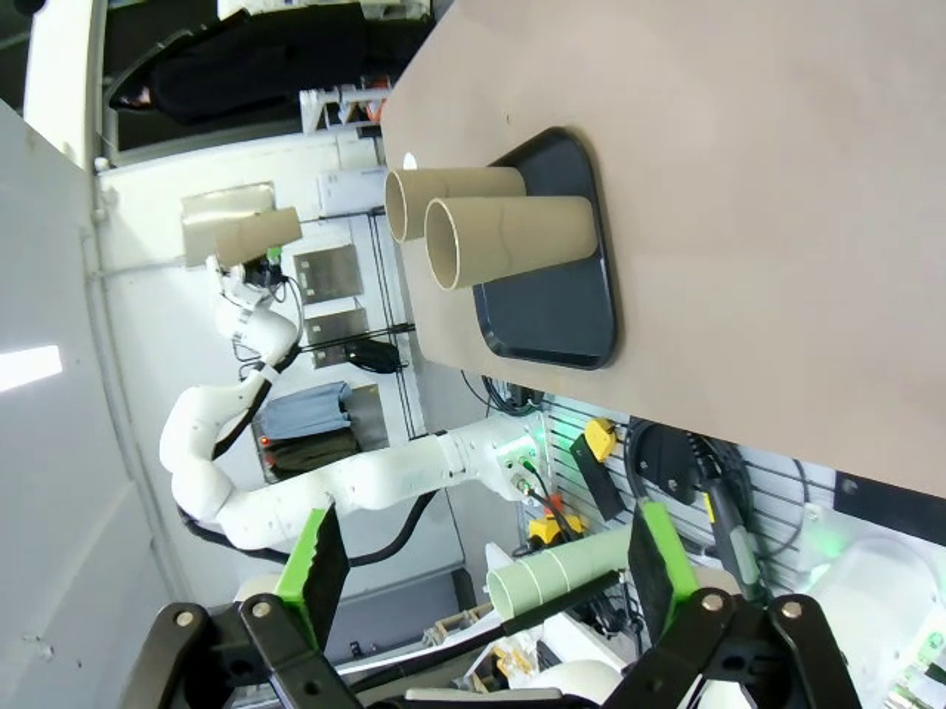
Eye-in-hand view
Q: Quick check: width of the cup at (484, 240)? Report lengths in cm.
A: 7.2 cm.
Q: how far away is the cup at (484, 240) from the camera in this shot
Report lengths in cm.
A: 45.7 cm.
Q: What does the cup at (484, 240) measure lengthwise? Report lengths in cm.
A: 16.6 cm.
